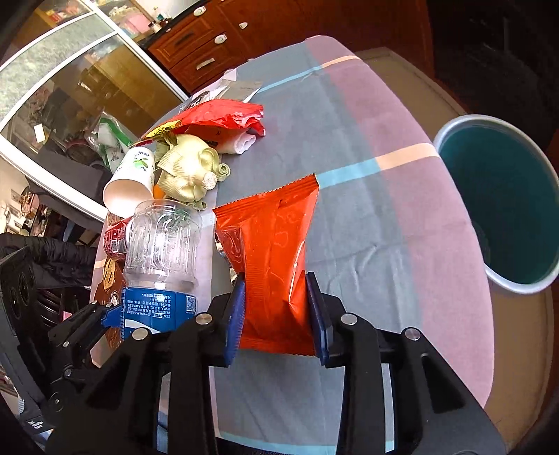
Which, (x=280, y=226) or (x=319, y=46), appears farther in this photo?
(x=319, y=46)

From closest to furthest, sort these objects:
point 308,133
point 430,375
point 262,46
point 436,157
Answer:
point 430,375
point 436,157
point 308,133
point 262,46

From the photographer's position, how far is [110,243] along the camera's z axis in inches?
8.24

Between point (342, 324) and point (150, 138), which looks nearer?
point (342, 324)

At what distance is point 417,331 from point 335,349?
34mm

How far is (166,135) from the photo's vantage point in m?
0.218

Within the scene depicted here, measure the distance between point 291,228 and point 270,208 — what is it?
0.060 feet

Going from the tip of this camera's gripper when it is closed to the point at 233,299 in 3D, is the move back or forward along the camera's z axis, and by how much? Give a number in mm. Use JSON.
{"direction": "back", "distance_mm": 38}

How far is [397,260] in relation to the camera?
0.121 m

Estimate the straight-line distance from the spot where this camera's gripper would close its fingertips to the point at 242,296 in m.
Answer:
0.034

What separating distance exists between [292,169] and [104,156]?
1.271 meters

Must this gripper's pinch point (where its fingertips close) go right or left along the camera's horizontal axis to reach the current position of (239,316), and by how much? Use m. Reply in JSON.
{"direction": "left", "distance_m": 0.018}

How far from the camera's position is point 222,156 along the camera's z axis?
9.73 inches

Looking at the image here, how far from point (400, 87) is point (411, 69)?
19.1 cm

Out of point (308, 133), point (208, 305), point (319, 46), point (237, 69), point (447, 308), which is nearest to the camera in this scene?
point (447, 308)

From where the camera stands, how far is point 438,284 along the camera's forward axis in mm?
102

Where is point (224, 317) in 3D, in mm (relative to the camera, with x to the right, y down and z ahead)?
(-21, 37, 80)

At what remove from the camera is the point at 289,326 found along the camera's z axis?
0.094 meters

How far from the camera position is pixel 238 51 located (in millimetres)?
895

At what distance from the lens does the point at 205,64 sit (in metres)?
0.935

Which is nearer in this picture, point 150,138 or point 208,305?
point 208,305

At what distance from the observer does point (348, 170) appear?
0.537ft

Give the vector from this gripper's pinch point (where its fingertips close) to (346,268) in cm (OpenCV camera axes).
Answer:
(4.5, -0.9, 0.6)

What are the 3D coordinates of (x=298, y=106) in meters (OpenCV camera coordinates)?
(0.026, -0.141, 0.227)

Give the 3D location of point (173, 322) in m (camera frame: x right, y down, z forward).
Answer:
(-0.077, 0.072, 0.136)

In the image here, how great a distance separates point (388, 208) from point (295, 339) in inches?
4.16
